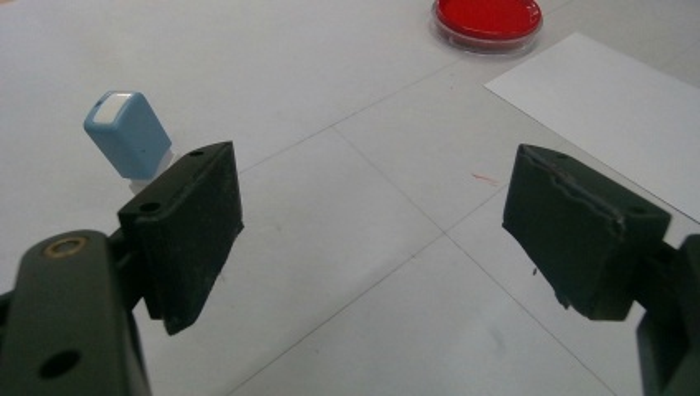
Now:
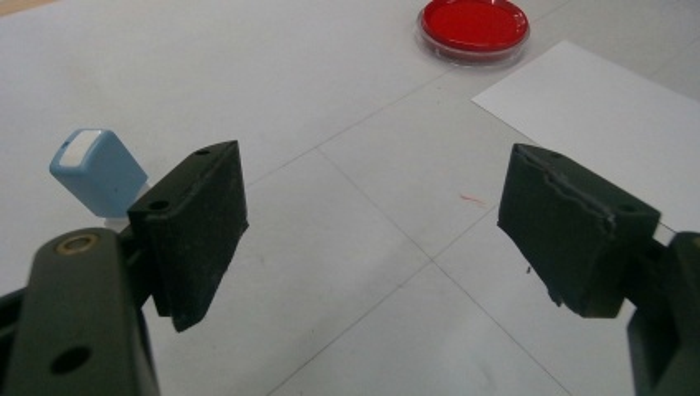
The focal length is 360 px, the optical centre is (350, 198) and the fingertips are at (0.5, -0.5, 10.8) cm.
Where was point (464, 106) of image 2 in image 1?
[477, 91]
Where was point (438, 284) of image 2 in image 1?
[450, 255]
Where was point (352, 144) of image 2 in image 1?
[367, 124]
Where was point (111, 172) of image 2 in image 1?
[140, 134]
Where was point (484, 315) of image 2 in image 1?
[495, 285]
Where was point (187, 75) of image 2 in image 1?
[206, 55]
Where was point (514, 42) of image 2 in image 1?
[527, 31]
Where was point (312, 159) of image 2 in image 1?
[328, 137]
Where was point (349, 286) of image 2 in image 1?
[363, 254]
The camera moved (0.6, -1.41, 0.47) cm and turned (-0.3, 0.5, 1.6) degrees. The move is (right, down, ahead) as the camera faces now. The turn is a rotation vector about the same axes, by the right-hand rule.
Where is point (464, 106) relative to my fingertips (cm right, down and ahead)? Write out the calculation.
In image 1: (477, 91)
Lens distortion: small
Corrected for the turn = (477, 91) rotated by (0.3, -0.5, -1.6) degrees = (471, 86)
Shift in y = 86 − 106 = -20 px
Pixels from centre = 86 − 198 = -112 px
Depth = (focal length × move down − pixels from centre × move ahead) / shift = (360 × (-1.41) − (-112) × 0.47) / (-20) = (-507.6 − (-52.64)) / (-20) = -454.96 / (-20) = 22.7 cm
Right of the camera = (x − centre x) × depth / focal length = (464 − 350) × 22.7 / 360 = 7.2 cm
Down from the camera = (y − centre y) × depth / focal length = (106 − 198) × 22.7 / 360 = -5.8 cm
From the fingertips = (right, down, depth) − fingertips = (7.2, -5.8, 22.7) − (0.5, -0.5, 10.8) = (6.7, -5.3, 11.9) cm
Between the fingers? no
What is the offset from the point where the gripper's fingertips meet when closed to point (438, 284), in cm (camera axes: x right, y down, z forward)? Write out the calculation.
In image 1: (450, 255)
Lens distortion: small
Corrected for the turn = (450, 255) rotated by (0.3, -0.5, -1.6) degrees = (448, 250)
Shift in y = 250 − 284 = -34 px
Pixels from centre = 250 − 198 = 52 px
Depth = (focal length × move down − pixels from centre × move ahead) / shift = (360 × (-1.41) − 52 × 0.47) / (-34) = (-507.6 − 24.44) / (-34) = -532.04 / (-34) = 15.6 cm
Right of the camera = (x − centre x) × depth / focal length = (438 − 350) × 15.6 / 360 = 3.8 cm
Down from the camera = (y − centre y) × depth / focal length = (284 − 198) × 15.6 / 360 = 3.7 cm
From the fingertips = (right, down, depth) − fingertips = (3.8, 3.7, 15.6) − (0.5, -0.5, 10.8) = (3.3, 4.2, 4.8) cm
Between the fingers? no
